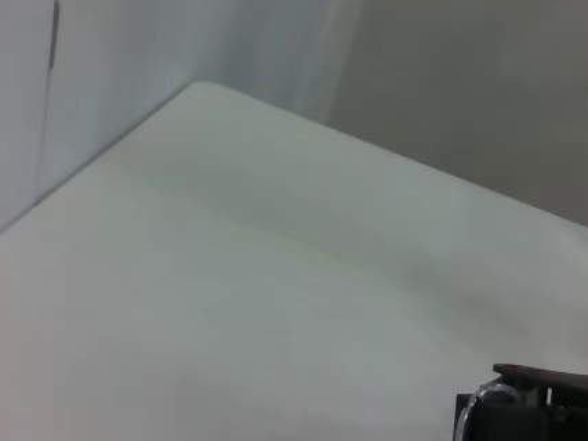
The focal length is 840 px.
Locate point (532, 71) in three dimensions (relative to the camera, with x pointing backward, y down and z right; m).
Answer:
(-1.336, -0.234, 0.372)

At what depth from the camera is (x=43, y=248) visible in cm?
52.6

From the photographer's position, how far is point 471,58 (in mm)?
1347

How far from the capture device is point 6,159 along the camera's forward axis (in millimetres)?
492

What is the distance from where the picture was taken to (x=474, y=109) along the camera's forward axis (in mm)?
1389

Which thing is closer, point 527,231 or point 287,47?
point 527,231

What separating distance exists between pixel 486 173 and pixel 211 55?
790 mm

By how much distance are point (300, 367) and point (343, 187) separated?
21.5cm

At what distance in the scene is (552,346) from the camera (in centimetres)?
59.1

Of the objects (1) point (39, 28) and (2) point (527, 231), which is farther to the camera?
(2) point (527, 231)

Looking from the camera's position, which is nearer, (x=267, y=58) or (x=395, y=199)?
(x=395, y=199)

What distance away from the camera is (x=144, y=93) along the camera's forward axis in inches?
25.76

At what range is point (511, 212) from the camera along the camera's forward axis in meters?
0.726

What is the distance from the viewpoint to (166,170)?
2.076ft

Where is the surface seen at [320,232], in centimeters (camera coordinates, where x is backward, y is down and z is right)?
(-62.5, 0.9, 2.0)

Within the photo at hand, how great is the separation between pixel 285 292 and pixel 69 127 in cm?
18.0

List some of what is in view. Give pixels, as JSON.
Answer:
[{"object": "ring", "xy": [464, 436]}]

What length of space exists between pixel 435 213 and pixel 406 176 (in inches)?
1.99
